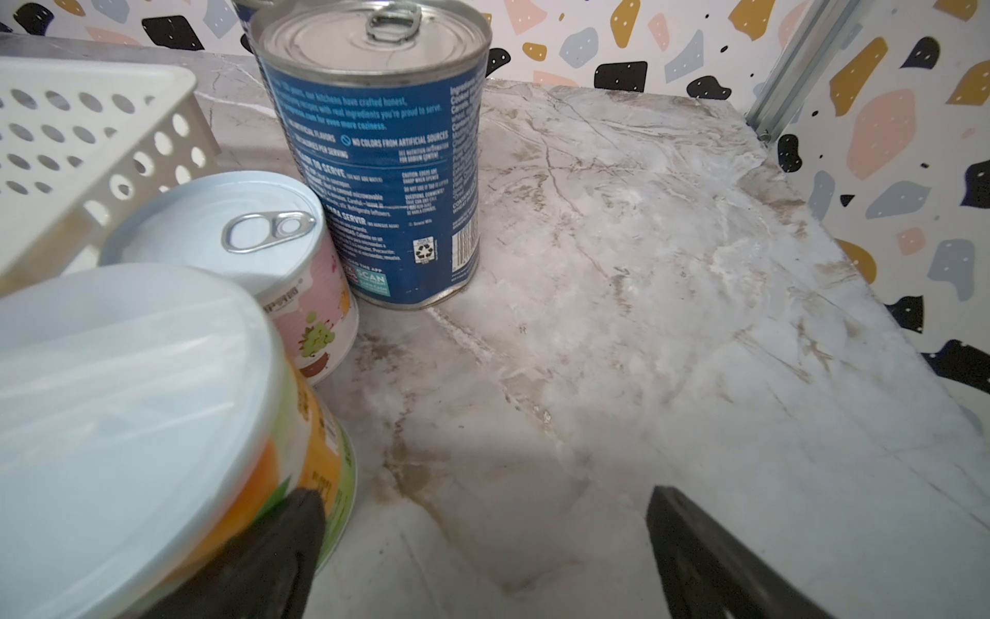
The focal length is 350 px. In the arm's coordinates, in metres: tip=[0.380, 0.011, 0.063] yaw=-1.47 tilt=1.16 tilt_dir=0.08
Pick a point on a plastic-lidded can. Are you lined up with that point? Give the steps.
Plastic-lidded can: pixel (122, 385)
Going straight down, the gripper lands at: (483, 539)
Error right in the picture: about -0.078 m
Error up in the picture: about 0.011 m
Picture right, in the arm's axes = (cos(yaw), sin(yaw)) = (cos(-1.47), sin(-1.47)) = (0.101, -0.995)
Picture up, in the arm's axes = (-sin(yaw), cos(yaw)) = (0.995, 0.101)
Move = error right * picture right + error up * picture up = -0.078 * (0.101, -0.995) + 0.011 * (0.995, 0.101) = (0.003, 0.079) m
New position = tip + move = (0.380, 0.011) + (0.003, 0.079) = (0.383, 0.090) m
Distance to move = sqrt(0.003^2 + 0.079^2) = 0.079 m
Lined up (within 0.02 m)? 0.079 >= 0.02, so no
